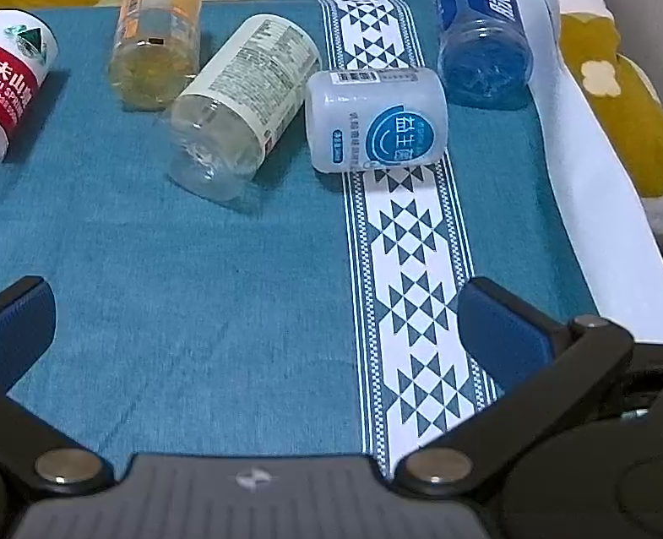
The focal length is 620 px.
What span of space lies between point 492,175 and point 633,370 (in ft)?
1.001

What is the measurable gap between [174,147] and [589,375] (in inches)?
13.16

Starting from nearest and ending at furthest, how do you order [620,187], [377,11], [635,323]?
[635,323] → [620,187] → [377,11]

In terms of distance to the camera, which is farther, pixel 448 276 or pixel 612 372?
pixel 448 276

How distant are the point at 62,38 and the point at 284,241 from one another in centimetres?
24.3

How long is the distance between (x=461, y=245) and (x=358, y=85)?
107mm

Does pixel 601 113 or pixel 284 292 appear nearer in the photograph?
pixel 284 292

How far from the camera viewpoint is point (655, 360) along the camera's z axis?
88 millimetres

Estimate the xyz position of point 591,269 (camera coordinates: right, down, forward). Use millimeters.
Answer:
(131, 5, 301)

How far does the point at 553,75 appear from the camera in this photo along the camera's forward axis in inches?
14.22

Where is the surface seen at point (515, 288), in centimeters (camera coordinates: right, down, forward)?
(10.2, 1.3, 34.1)

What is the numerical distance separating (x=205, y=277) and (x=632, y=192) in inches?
9.15

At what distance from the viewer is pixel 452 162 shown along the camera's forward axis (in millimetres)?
382

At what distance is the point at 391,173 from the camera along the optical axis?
376 mm

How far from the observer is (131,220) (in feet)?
1.143

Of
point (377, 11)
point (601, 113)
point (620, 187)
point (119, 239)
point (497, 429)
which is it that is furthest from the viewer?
point (601, 113)

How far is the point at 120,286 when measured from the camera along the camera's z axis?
327 mm

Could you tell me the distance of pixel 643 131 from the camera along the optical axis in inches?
22.29

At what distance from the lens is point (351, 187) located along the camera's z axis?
369mm

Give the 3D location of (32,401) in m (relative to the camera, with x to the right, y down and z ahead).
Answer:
(-0.147, 0.073, 0.290)

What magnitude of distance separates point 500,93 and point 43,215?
0.985 ft

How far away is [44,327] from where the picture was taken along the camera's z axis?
0.118m

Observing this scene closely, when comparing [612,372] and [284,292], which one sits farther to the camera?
[284,292]
